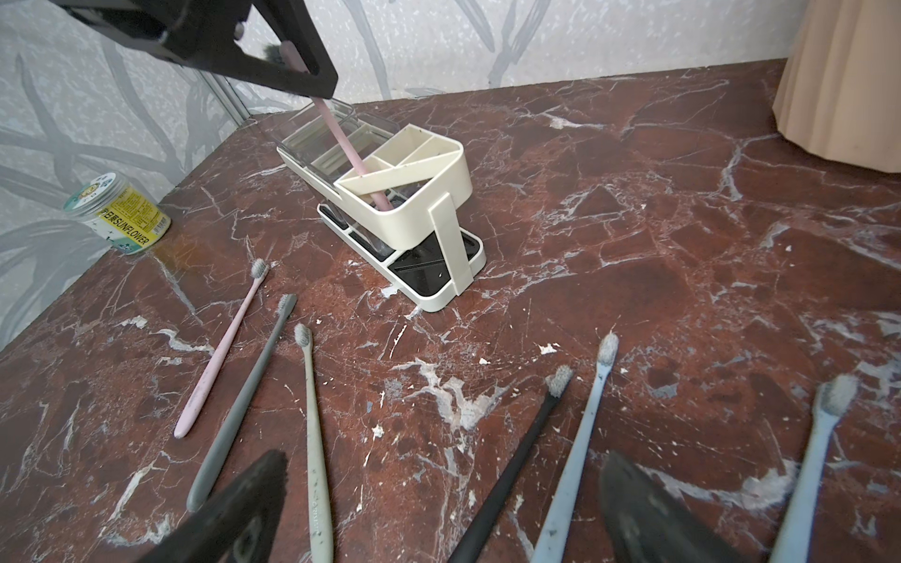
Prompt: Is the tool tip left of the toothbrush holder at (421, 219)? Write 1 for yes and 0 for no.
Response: 0

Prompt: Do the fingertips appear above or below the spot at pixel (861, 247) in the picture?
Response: below

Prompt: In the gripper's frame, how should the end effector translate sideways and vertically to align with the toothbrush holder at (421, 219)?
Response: 0.01m left and 0.03m up

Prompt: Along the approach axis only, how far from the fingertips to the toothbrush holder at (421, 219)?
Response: 0.15m

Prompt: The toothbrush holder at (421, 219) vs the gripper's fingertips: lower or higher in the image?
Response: higher

